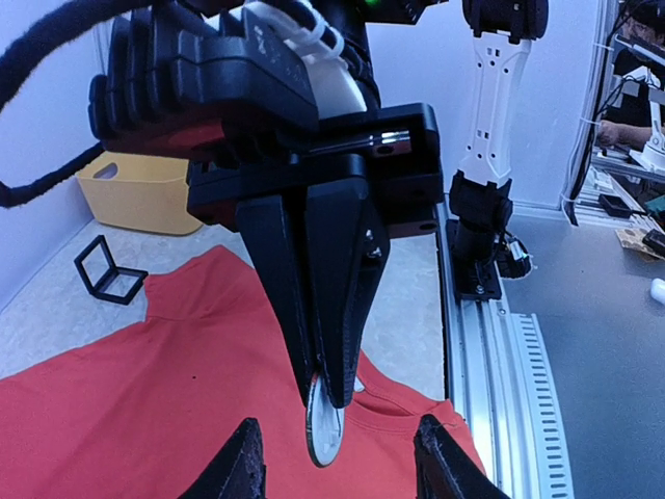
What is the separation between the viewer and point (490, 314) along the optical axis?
45.6 cm

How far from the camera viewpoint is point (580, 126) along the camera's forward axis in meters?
0.57

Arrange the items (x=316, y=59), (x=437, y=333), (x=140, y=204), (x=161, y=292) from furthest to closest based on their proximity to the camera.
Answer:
1. (x=140, y=204)
2. (x=161, y=292)
3. (x=437, y=333)
4. (x=316, y=59)

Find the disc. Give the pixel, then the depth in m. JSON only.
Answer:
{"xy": [324, 435], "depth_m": 0.119}

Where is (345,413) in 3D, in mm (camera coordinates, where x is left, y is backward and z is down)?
(-12, -348, 165)

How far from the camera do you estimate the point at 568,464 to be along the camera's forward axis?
0.908 ft

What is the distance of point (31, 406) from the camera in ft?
1.04

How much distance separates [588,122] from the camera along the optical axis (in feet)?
1.82

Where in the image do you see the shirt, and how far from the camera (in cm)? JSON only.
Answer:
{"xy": [136, 406], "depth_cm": 34.3}

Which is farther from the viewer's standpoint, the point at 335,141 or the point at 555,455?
the point at 555,455

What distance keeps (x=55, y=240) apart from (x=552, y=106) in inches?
39.82

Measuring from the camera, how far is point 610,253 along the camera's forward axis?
0.56 meters

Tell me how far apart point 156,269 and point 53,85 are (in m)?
0.44

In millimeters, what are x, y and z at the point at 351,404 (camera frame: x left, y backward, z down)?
(-18, -352, 157)

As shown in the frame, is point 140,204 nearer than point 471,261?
No

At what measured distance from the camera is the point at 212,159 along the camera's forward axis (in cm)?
9.5

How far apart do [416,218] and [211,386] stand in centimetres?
32.3

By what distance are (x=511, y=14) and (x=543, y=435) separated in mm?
464

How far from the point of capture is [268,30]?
0.235 ft
